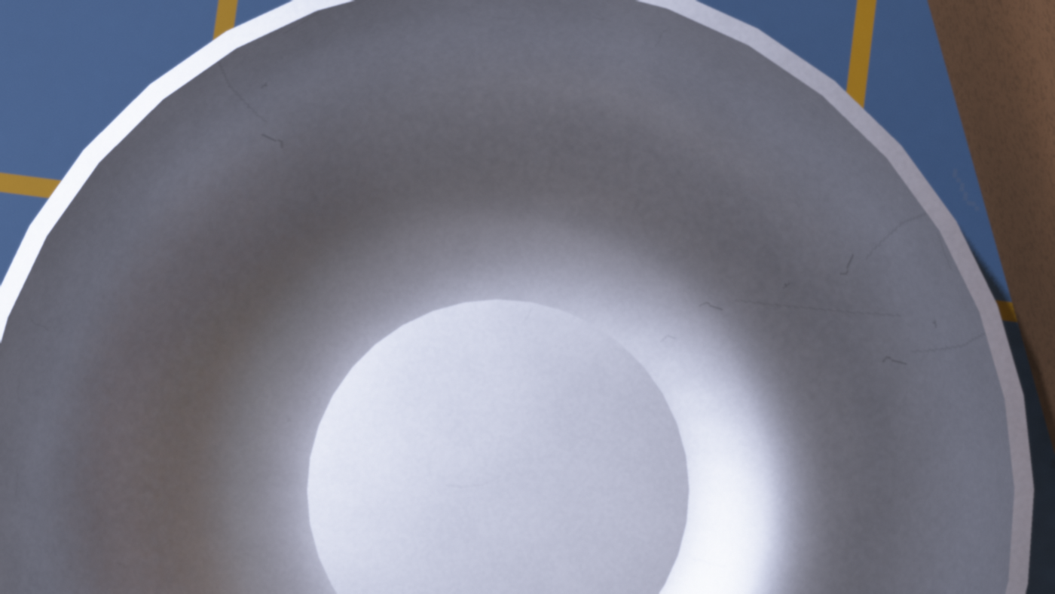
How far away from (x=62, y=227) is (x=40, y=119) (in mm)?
54

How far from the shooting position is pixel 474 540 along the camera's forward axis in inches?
15.69

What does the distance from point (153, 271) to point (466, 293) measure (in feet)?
0.181

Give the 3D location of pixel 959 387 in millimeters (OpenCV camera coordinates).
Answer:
(69, 14, 368)

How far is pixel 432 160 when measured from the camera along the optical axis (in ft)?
1.295

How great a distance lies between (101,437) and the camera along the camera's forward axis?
383mm

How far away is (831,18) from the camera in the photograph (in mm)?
409

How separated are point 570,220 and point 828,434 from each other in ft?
0.190

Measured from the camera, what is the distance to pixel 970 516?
14.45 inches

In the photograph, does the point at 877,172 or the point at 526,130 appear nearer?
the point at 877,172

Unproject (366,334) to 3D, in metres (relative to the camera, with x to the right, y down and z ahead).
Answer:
(-0.028, 0.007, 0.401)

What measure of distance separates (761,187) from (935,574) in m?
0.070

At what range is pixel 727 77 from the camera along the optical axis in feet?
1.220

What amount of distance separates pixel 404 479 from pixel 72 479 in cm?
5.8

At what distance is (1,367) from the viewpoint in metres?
0.358

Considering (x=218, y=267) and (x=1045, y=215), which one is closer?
(x=1045, y=215)

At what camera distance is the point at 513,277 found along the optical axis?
40.1 cm

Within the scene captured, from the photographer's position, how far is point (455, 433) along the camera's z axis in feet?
1.312

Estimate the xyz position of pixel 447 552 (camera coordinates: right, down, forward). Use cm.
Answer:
(-1.4, 4.4, 39.8)

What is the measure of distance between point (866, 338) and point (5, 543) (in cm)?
14.5

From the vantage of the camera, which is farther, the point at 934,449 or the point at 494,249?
the point at 494,249
